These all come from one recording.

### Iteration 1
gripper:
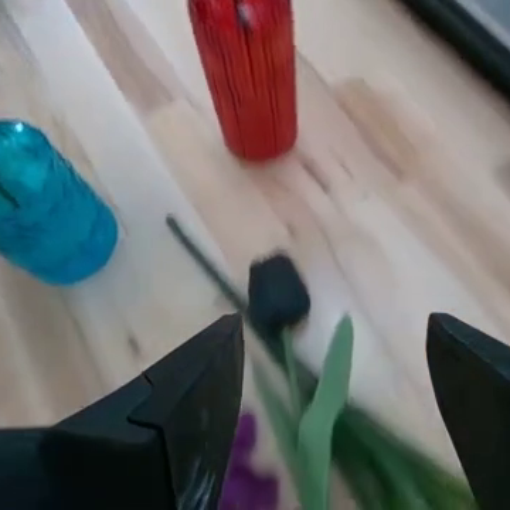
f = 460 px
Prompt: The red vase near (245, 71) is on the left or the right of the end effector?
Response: left

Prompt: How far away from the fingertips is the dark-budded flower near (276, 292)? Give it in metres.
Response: 0.144 metres


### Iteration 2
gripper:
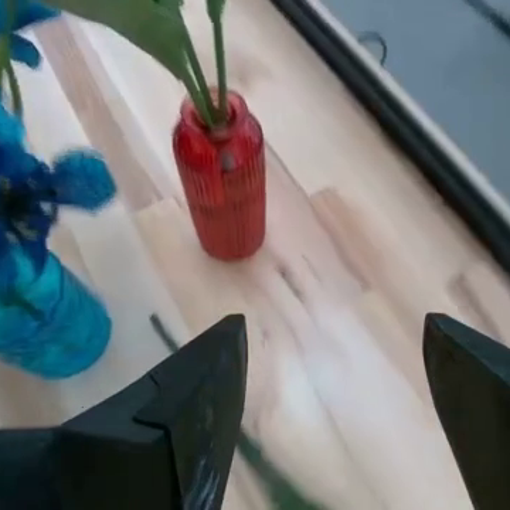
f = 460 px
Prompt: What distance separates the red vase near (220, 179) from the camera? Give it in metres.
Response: 0.255 metres


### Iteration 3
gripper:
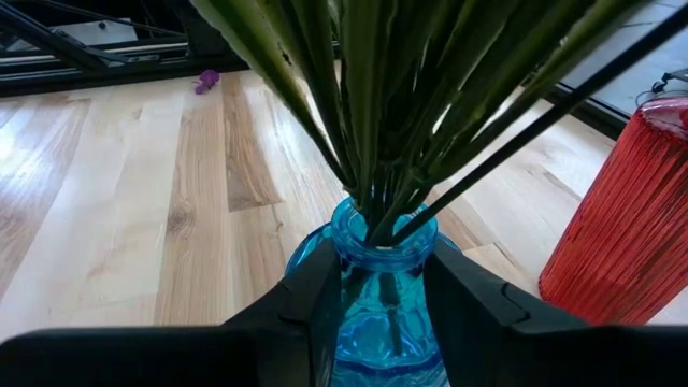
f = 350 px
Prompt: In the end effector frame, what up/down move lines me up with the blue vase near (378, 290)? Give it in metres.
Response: 0.003 metres down

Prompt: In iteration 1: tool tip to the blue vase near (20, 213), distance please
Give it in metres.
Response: 0.182 metres

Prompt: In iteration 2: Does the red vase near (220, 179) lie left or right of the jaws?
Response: left

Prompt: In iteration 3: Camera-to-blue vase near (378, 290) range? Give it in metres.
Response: 0.096 metres

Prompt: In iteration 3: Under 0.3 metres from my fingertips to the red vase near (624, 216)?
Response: yes

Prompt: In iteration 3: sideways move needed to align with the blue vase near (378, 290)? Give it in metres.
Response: 0.002 metres to the left

